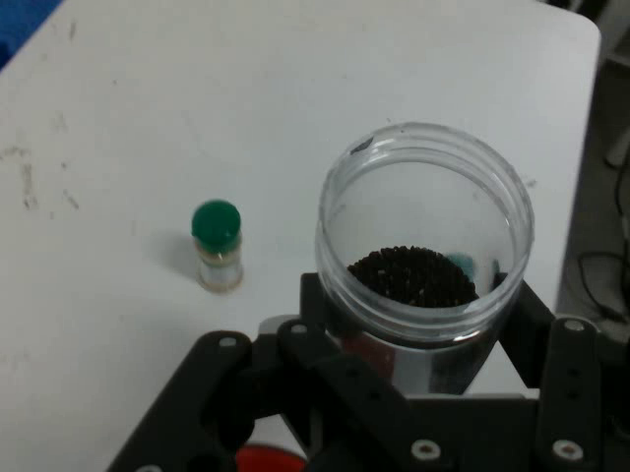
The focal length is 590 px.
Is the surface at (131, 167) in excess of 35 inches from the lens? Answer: No.
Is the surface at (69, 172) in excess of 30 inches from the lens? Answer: No.
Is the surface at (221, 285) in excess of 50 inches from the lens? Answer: No.
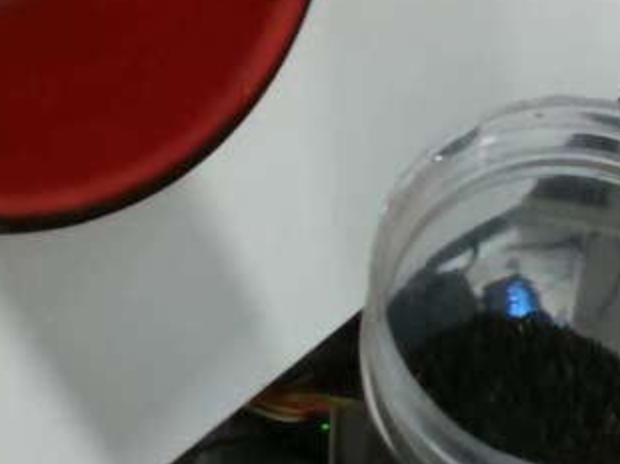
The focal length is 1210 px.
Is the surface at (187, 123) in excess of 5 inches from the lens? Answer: Yes.
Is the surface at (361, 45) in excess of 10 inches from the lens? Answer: Yes.
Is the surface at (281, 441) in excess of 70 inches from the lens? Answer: No.
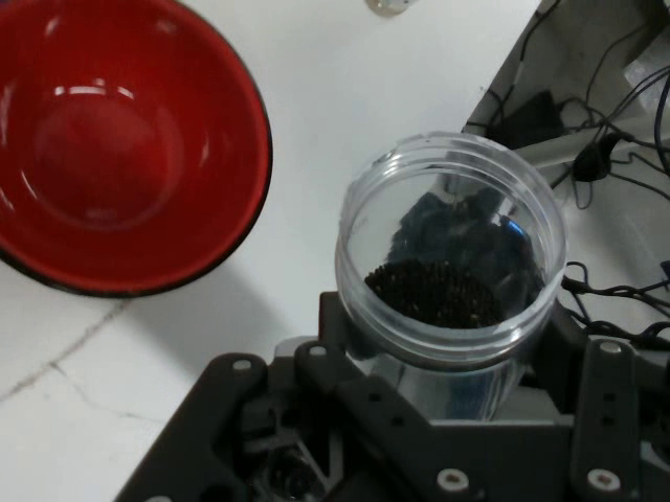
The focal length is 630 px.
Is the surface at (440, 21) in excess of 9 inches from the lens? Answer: Yes.
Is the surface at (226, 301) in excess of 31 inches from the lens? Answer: No.
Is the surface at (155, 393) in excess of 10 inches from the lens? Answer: Yes.
